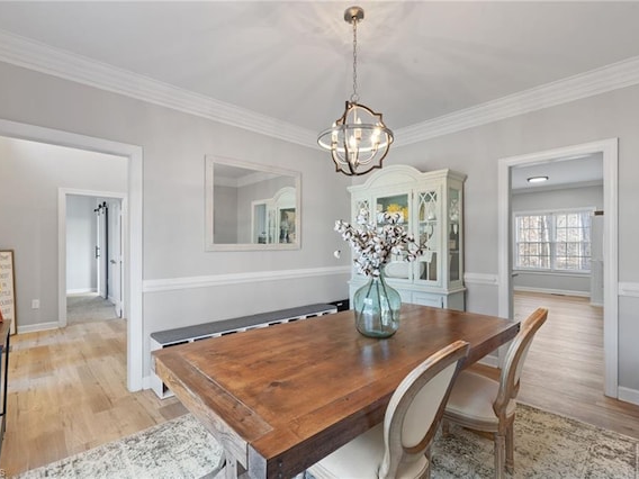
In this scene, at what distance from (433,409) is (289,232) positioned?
9.53 ft

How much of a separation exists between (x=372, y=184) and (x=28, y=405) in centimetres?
379

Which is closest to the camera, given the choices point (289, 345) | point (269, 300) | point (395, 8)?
point (289, 345)

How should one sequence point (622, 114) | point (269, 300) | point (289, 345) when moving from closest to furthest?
point (289, 345) → point (622, 114) → point (269, 300)

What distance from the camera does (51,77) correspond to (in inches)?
93.4

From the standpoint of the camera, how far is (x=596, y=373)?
3.11 m

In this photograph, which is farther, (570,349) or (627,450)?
(570,349)

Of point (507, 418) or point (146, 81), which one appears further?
point (146, 81)

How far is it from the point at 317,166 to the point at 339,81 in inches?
58.7

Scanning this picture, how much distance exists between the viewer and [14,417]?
2.31 metres

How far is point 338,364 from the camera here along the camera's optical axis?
1.35 metres

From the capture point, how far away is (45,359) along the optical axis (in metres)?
3.45

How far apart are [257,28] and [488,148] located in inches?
101

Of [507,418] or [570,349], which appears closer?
[507,418]

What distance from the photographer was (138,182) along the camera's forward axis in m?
2.77

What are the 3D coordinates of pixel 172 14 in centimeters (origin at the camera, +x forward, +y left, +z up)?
(197, 91, 139)

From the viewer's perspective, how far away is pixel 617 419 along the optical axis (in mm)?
2331

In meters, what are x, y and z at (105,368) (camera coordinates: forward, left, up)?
(3.22, 2.18, -1.31)

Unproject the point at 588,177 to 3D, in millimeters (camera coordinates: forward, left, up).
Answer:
(6608, -5529, 1279)

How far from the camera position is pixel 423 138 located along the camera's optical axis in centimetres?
387

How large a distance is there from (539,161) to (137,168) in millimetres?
3684

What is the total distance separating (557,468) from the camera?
1827mm

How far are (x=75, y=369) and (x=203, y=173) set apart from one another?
2.35 meters
